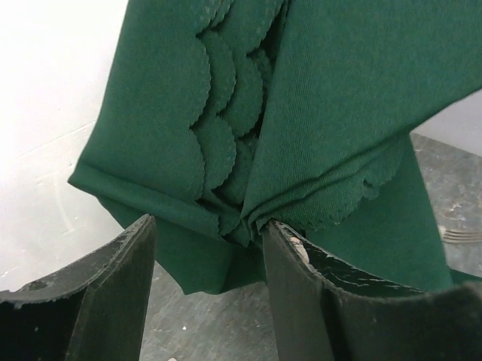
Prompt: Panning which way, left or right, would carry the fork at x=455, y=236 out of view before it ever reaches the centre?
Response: left

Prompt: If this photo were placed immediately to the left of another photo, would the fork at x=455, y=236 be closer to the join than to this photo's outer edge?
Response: yes

